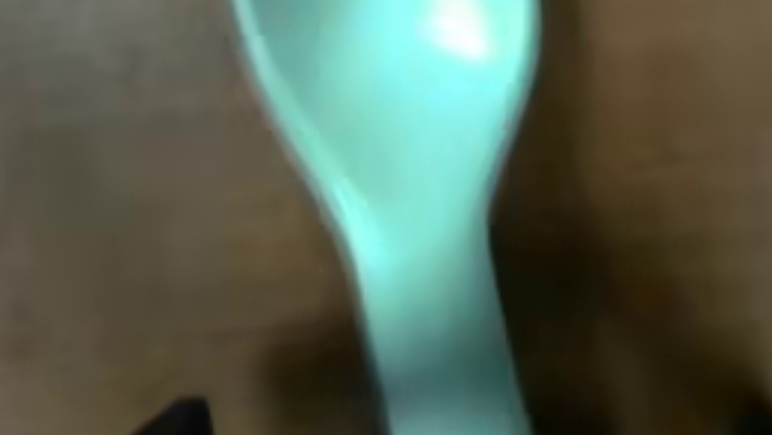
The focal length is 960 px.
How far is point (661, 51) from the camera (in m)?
0.09
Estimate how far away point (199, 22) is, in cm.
8.9
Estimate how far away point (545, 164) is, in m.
0.09
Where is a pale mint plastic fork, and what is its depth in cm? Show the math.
Position in the image: (380, 7)
Edges: (267, 117), (536, 45)
Apparent size = sqrt((536 - 267)^2 + (117 - 45)^2) = 278 px
Real size ≈ 2.4 cm
Distance from the camera = focal length * real size / apparent size = 960 * 2.4 / 278 = 8.3 cm
